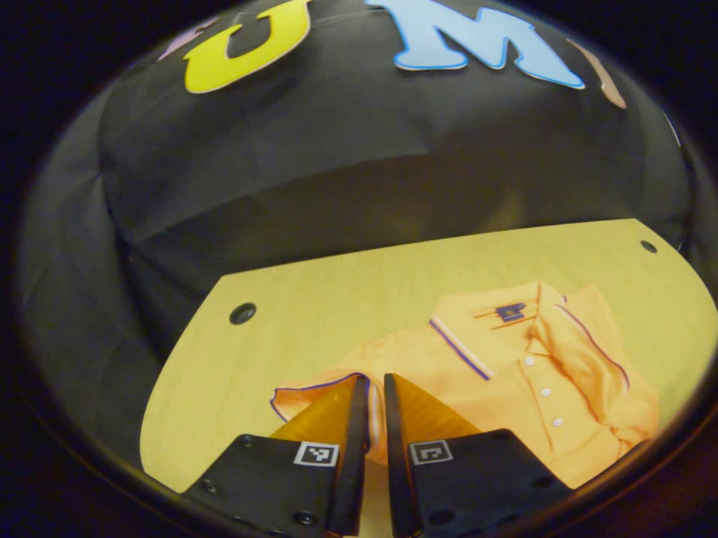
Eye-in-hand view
Does the gap between the lens and the light wooden table @ (x=313, y=299) exceed 200 mm? Yes.
Could you check which is nearer to the camera, the spot at pixel (x=313, y=302) or the spot at pixel (x=264, y=208)? Reply in plain English. Of the spot at pixel (x=264, y=208) and the spot at pixel (x=313, y=302), the one nearer the lens is the spot at pixel (x=313, y=302).
Now determine: the spot at pixel (x=301, y=433) or the spot at pixel (x=167, y=255), which is farther from the camera? Reply in plain English. Between the spot at pixel (x=301, y=433) and the spot at pixel (x=167, y=255), the object deeper in the scene is the spot at pixel (x=167, y=255).
